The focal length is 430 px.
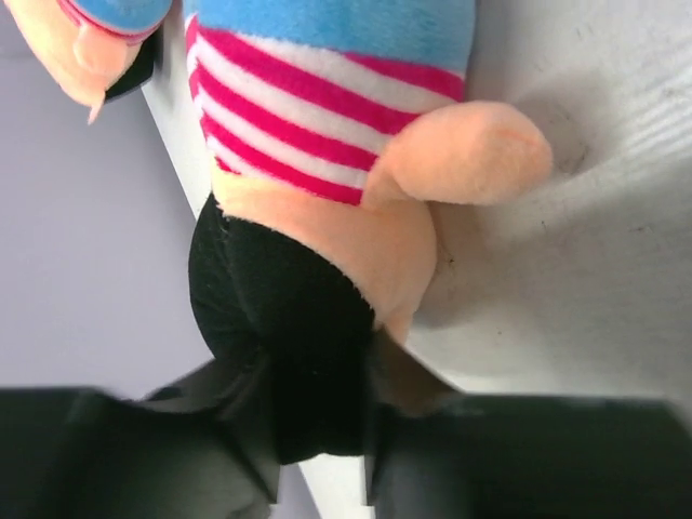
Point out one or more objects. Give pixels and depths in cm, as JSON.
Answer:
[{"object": "striped shirt", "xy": [325, 120], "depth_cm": 9.8}]

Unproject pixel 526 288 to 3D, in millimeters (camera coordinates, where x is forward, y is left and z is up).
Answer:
(138, -60, -8)

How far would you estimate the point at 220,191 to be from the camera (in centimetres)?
11.5

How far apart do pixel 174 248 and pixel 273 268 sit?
347mm

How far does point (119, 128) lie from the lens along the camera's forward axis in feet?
1.391

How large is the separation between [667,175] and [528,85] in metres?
0.042

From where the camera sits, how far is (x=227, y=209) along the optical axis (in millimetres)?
113

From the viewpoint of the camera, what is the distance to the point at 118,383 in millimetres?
370

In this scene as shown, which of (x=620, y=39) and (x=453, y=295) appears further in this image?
(x=453, y=295)

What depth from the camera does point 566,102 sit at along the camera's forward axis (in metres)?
0.110

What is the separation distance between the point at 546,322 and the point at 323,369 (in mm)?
75

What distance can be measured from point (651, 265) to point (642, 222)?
1.1cm

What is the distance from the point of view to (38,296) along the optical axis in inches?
14.11

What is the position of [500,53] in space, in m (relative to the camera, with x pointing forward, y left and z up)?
(0.120, -0.045, 0.060)

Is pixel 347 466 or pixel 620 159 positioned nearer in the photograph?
pixel 620 159

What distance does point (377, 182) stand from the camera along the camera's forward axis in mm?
105

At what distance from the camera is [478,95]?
13.0 cm

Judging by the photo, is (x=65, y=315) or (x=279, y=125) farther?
(x=65, y=315)
